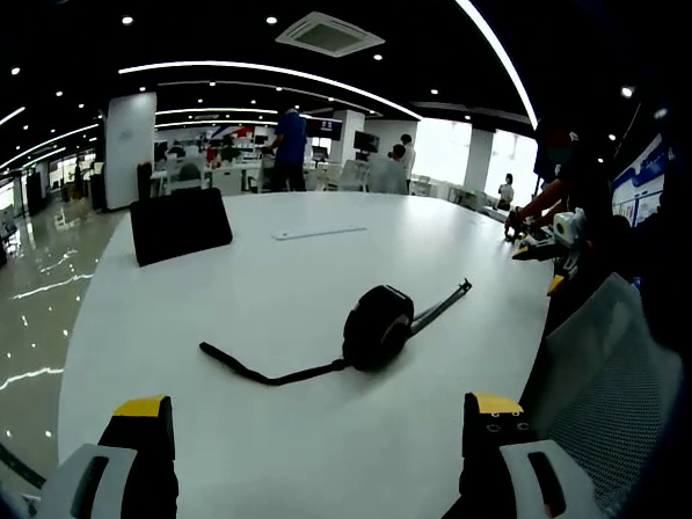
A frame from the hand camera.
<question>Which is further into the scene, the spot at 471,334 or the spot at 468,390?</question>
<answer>spot at 471,334</answer>
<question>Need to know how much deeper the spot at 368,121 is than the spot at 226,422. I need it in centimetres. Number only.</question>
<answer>621.0</answer>
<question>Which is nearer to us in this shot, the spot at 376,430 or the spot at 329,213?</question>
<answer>spot at 376,430</answer>
